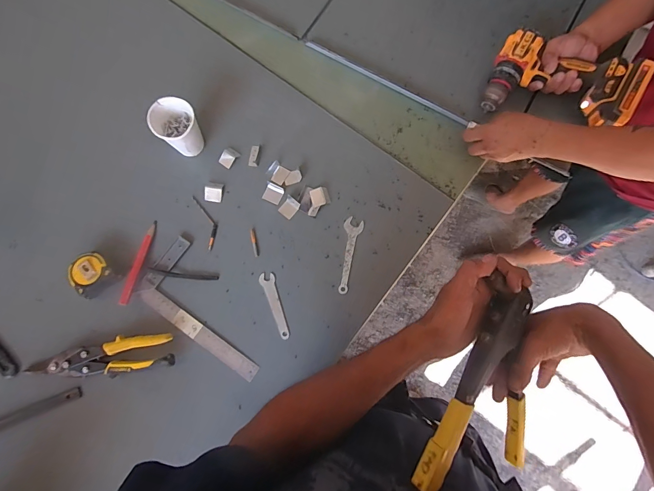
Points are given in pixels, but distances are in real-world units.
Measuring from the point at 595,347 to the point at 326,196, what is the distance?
437 mm

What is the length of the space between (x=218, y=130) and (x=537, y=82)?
0.596m

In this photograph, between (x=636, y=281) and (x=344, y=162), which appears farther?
(x=636, y=281)

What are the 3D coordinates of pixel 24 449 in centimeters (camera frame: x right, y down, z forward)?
(-49.3, 33.3, 58.1)

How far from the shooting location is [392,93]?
69.3 centimetres

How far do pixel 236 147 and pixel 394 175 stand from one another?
299 millimetres

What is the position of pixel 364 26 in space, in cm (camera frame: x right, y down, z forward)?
(7.8, -44.8, 72.9)

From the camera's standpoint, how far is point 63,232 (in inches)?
27.62

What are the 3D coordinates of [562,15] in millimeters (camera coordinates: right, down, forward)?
(482, -470, 727)

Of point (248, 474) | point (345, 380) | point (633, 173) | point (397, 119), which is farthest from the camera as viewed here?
point (397, 119)

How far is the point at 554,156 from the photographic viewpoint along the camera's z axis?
58.0 centimetres

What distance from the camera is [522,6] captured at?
0.721 m

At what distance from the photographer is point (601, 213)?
0.855m

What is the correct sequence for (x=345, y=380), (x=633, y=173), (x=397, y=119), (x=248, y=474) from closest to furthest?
(x=248, y=474), (x=345, y=380), (x=633, y=173), (x=397, y=119)

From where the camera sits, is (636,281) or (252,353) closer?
(252,353)

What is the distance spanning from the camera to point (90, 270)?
590 millimetres

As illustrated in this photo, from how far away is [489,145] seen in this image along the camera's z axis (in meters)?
0.604

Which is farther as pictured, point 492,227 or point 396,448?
point 492,227

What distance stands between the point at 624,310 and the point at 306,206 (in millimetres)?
1533

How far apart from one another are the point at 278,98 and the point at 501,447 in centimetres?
145.1

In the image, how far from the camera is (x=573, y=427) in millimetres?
1364

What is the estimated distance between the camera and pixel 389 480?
348 millimetres

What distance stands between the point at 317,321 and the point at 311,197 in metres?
0.218
